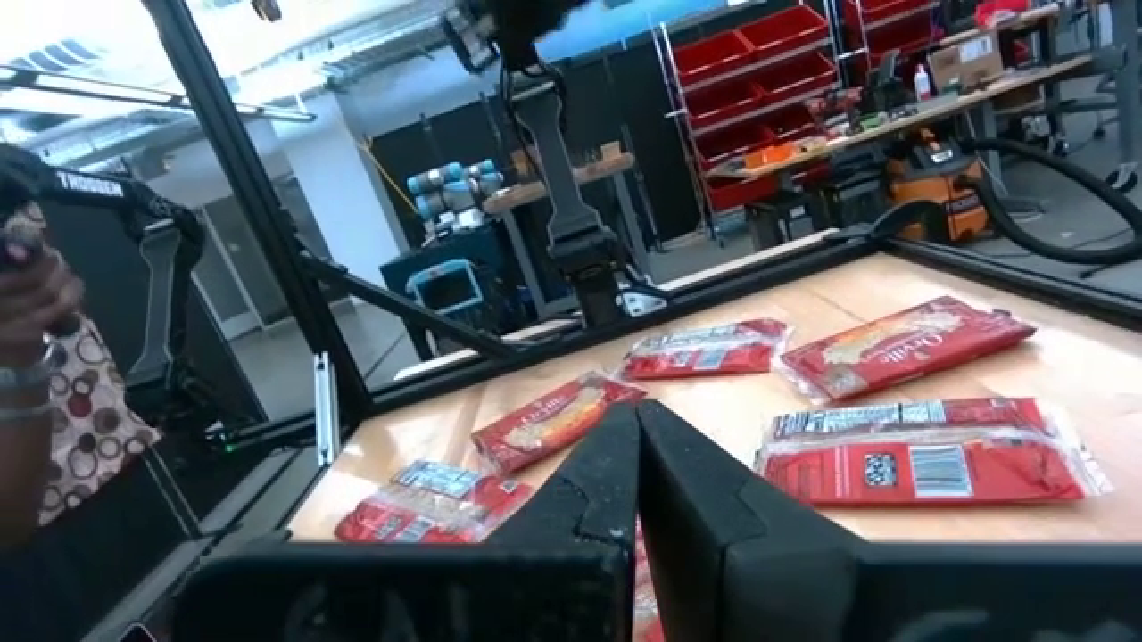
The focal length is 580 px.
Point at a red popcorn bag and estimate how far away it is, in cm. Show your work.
Position in the image: (937, 336)
Opposite edges: (795, 382), (1004, 312)
Span in the image = sqrt((1004 - 795)**2 + (382 - 312)**2) = 220 px
Physical span ~ 16.9 cm
Distance from the camera = focal length * physical span / span in the image = 580 * 16.9 / 220 = 44.6 cm
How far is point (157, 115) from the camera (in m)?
4.037
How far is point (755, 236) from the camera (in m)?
3.059
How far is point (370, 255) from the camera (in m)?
4.690
